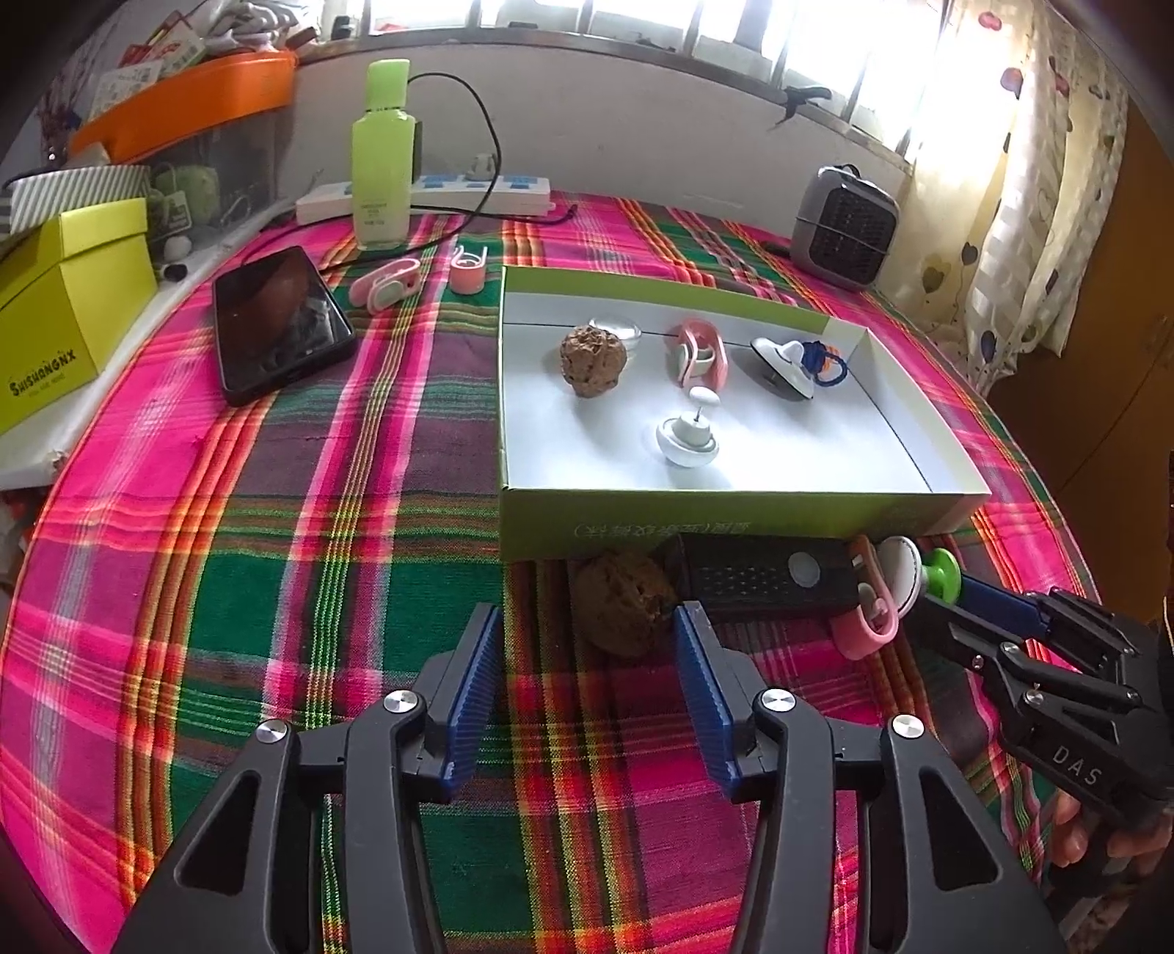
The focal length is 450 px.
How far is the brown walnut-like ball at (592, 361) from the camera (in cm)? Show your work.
Actual span ≈ 2.7 cm
Edge pixels: (560, 361), (626, 361)
Span in pixels = 626 - 560 = 66 px
Distance from the camera = focal length · actual span / span in pixels = 450 · 2.7 / 66 = 18.4 cm
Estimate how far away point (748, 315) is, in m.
0.238
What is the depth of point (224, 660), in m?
0.102
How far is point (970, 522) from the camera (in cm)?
20.3
